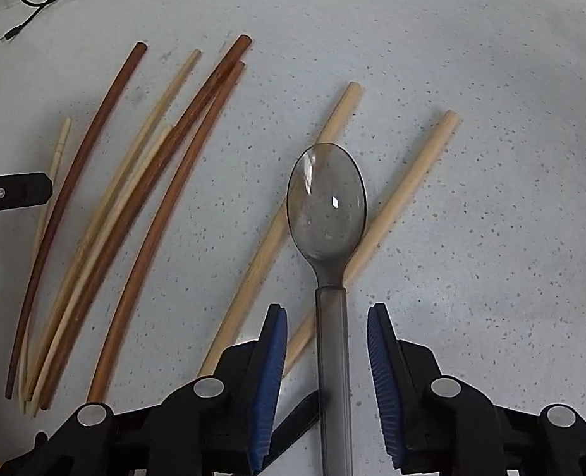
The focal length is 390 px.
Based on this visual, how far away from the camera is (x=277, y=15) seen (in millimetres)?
208

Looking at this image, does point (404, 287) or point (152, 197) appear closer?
point (404, 287)

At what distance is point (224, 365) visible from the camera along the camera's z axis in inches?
3.55

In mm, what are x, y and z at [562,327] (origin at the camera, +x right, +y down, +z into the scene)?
(110, 38, 129)

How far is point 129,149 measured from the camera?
0.205 metres

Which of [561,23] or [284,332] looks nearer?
[284,332]

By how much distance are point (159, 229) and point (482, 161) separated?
15.6 centimetres

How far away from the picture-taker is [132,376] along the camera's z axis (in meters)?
0.174

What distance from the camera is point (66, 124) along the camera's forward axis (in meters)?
0.233

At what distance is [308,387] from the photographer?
152 millimetres

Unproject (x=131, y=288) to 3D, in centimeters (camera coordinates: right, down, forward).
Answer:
(-8.1, 2.6, 18.1)

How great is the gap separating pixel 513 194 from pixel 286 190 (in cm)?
9.9

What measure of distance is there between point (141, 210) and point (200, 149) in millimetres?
45

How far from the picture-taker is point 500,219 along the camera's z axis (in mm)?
147

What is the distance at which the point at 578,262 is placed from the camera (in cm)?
13.3

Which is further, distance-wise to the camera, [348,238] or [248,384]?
[348,238]

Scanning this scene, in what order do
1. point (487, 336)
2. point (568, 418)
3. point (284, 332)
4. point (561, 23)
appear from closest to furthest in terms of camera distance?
point (568, 418)
point (284, 332)
point (487, 336)
point (561, 23)

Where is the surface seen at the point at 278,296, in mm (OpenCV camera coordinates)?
(-6, 25, 165)

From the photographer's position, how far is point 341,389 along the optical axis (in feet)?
0.474

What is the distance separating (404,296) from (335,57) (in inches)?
5.01

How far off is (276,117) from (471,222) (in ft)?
0.348

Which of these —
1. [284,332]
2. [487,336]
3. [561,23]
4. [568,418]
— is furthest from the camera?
[561,23]

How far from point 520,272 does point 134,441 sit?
0.148 metres
